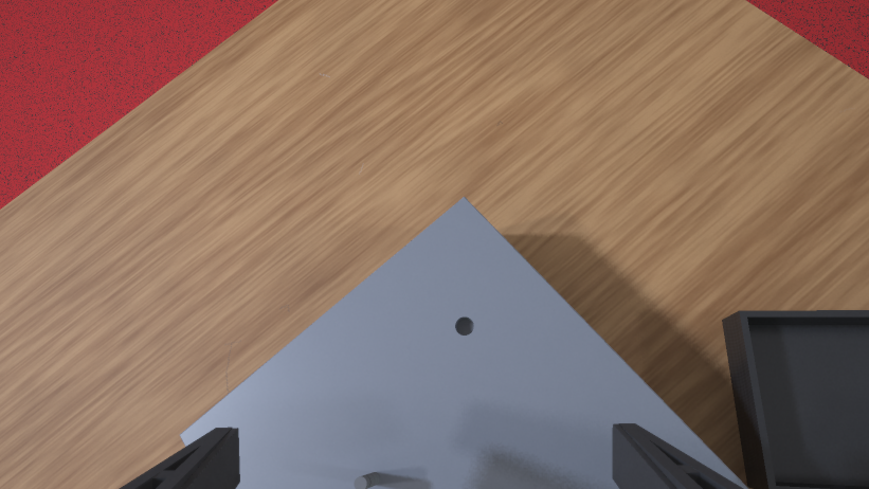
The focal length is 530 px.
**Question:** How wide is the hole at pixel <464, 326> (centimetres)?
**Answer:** 0.7 cm.

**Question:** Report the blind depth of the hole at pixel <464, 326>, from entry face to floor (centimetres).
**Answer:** 0.6 cm.

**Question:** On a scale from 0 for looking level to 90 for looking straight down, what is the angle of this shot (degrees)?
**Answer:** 69°.

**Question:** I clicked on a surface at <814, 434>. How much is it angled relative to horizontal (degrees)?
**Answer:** 0°.

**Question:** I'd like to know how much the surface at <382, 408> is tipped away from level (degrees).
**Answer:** 0°.

